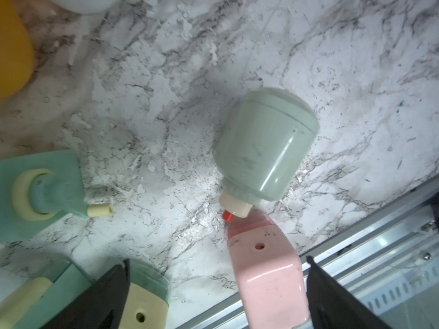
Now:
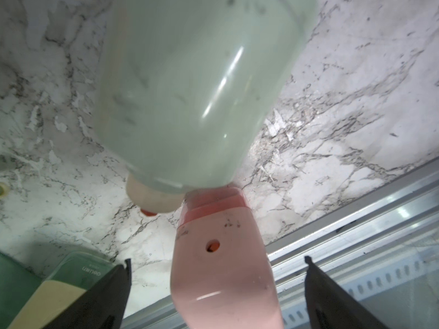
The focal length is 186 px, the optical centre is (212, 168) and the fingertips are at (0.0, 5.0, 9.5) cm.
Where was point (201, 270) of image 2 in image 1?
[254, 260]
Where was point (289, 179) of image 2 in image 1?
[300, 209]
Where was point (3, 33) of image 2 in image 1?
[133, 114]
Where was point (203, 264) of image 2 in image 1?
[255, 256]
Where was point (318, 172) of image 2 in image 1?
[320, 205]
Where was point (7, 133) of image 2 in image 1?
[115, 171]
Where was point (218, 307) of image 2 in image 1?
[268, 283]
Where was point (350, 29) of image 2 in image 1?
[332, 118]
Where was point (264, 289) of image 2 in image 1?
[297, 271]
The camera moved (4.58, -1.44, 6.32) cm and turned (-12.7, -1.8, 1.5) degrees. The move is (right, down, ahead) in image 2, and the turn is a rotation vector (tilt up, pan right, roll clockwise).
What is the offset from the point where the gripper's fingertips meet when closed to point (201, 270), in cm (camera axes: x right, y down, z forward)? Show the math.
In image 1: (254, 260)
Lens distortion: small
Corrected for the turn = (254, 260) rotated by (12.7, 1.8, -1.5) degrees = (258, 212)
Shift in y = 212 − 270 = -58 px
Pixels from centre = 212 − 168 = 44 px
Depth = (focal length × move down − pixels from centre × move ahead) / shift = (186 × (-1.44) − 44 × 6.32) / (-58) = (-267.84 − 278.08) / (-58) = -545.92 / (-58) = 9.4 cm
Right of the camera ≈ -0.6 cm
Down from the camera ≈ 4.8 cm
From the fingertips = (right, down, depth) − fingertips = (-0.6, 4.8, 9.4) − (0.0, 5.0, 9.5) = (-0.6, -0.2, -0.1) cm
Between the fingers? yes
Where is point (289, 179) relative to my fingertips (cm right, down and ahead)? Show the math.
In image 1: (300, 209)
Lens distortion: small
Corrected for the turn = (300, 209) rotated by (12.7, 1.8, -1.5) degrees = (306, 165)
Shift in x = 306 − 289 = 17 px
Pixels from centre = 306 − 212 = 94 px
Depth = (focal length × move right − pixels from centre × move ahead) / shift = (186 × 4.58 − 94 × 6.32) / 17 = (851.88 − 594.08) / 17 = 257.8 / 17 = 15.2 cm
Right of the camera = (x − centre x) × depth / focal length = (289 − 212) × 15.2 / 186 = 6.3 cm
Down from the camera = (y − centre y) × depth / focal length = (179 − 168) × 15.2 / 186 = 0.9 cm
From the fingertips = (right, down, depth) − fingertips = (6.3, 0.9, 15.2) − (0.0, 5.0, 9.5) = (6.3, -4.1, 5.7) cm
Between the fingers? no
